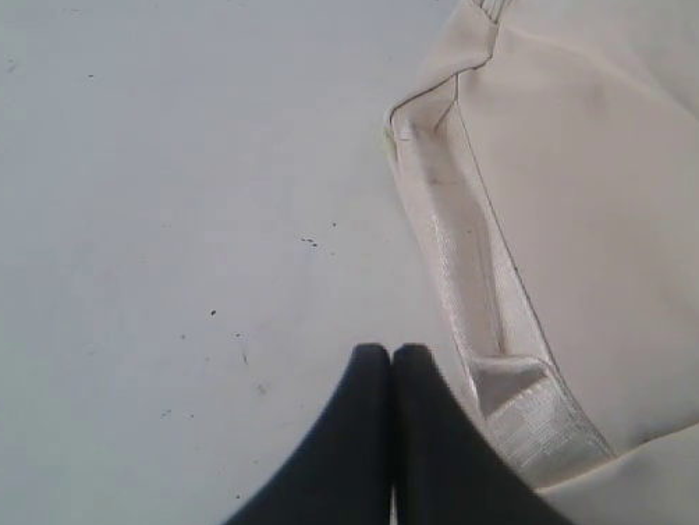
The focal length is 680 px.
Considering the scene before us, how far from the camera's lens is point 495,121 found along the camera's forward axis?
297mm

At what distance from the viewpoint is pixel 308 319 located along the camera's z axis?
0.298 m

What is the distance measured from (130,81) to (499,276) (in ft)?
0.954

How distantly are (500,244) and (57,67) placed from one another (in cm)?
33.4

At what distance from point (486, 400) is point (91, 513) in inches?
5.57

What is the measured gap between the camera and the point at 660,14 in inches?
7.06

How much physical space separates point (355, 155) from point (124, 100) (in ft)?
0.506

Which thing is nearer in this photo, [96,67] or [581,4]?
[581,4]

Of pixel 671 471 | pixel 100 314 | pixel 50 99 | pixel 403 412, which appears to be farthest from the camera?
pixel 50 99

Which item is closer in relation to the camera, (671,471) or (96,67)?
(671,471)

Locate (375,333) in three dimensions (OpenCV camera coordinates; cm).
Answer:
(1.1, 3.0, 29.0)

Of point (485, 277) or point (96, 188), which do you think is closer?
point (485, 277)

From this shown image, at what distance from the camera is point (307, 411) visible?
26.9cm

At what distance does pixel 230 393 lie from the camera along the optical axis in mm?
277

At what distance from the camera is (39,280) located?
323 millimetres

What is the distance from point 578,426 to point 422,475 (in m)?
0.158

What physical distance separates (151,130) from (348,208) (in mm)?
136

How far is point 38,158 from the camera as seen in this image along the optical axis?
38.6cm

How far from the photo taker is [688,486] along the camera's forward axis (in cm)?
19.9

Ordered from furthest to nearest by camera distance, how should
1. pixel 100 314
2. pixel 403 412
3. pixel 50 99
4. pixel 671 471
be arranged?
1. pixel 50 99
2. pixel 100 314
3. pixel 671 471
4. pixel 403 412

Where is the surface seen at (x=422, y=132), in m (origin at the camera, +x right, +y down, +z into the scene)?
(0.034, -0.060, 0.312)

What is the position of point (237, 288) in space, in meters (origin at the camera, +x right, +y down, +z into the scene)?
(-0.050, 0.012, 0.312)

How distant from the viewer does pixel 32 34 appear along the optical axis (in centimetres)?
48.4
